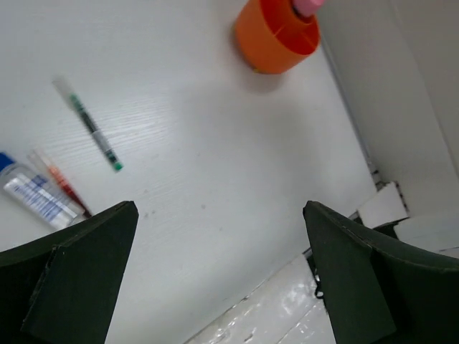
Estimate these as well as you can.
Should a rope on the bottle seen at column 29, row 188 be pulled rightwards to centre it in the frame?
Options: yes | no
yes
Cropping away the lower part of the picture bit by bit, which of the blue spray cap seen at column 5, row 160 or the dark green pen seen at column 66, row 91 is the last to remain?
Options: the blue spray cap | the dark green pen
the dark green pen
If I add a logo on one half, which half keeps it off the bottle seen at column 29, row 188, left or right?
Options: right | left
right
